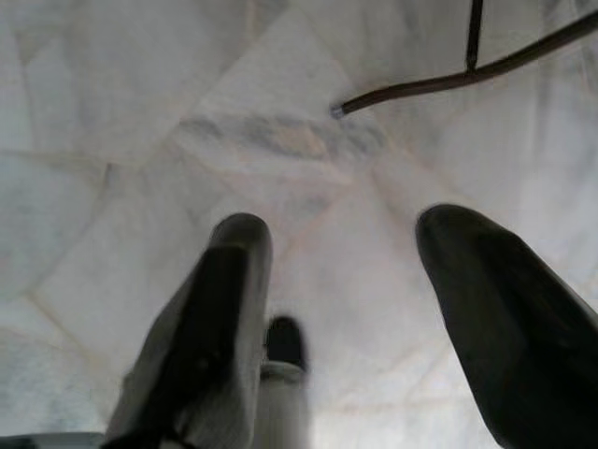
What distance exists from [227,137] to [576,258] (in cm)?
64.3

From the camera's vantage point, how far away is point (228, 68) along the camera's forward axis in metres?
0.719

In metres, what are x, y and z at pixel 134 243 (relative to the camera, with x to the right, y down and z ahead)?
(-0.294, 0.039, 0.668)

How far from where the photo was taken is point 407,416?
24.02 inches

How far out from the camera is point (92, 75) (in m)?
0.773

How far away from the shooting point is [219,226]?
0.293 feet

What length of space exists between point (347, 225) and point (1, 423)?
2.206 ft

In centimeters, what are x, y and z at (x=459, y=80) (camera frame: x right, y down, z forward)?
(23.3, -20.6, 54.6)

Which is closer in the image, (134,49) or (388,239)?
(388,239)

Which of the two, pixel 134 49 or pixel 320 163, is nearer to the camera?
pixel 320 163

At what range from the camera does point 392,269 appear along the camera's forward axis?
0.644 metres

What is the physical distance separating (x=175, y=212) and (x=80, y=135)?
253 mm

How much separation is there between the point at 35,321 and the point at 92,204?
22.5 centimetres

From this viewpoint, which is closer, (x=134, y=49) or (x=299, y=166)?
(x=299, y=166)

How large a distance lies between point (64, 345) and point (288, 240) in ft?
1.409

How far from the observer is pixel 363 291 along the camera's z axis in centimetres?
64.1

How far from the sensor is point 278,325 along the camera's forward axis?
639 mm

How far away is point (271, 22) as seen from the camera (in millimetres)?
729

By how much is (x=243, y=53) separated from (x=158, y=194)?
31.4 cm

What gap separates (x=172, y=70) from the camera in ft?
2.422

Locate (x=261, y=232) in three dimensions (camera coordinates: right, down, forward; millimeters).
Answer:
(-9, 3, 90)
